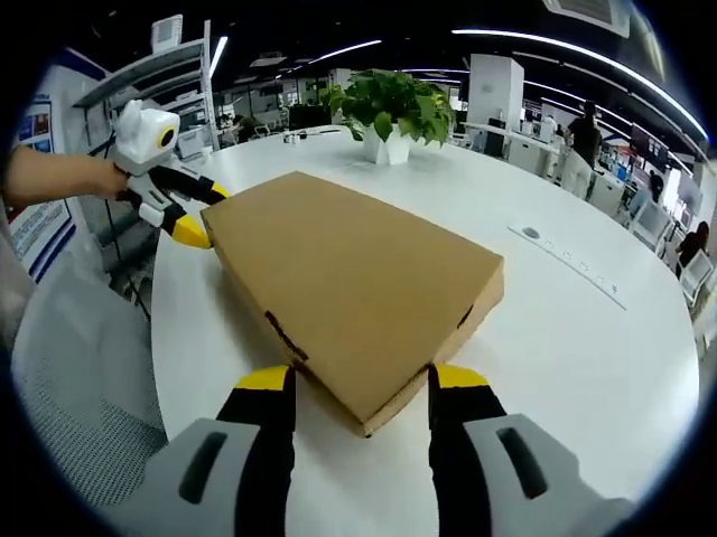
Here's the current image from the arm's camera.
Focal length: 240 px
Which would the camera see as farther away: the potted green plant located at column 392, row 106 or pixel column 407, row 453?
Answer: The potted green plant located at column 392, row 106 is farther.
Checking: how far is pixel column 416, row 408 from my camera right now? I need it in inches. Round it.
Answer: Estimated at 6 inches.
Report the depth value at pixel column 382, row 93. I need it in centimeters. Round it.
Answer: The depth is 47 centimeters.
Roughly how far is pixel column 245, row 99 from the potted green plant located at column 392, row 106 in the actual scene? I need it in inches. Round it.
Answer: About 267 inches apart.
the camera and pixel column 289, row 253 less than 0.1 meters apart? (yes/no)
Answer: No
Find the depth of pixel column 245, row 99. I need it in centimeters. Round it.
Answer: 476 centimeters or so.
